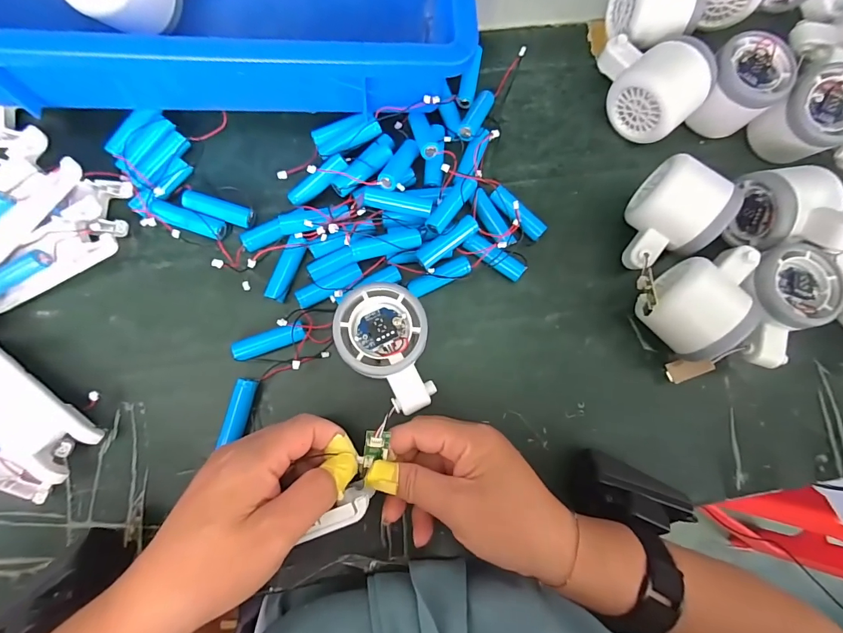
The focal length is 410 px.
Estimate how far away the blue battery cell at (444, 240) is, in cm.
30.1
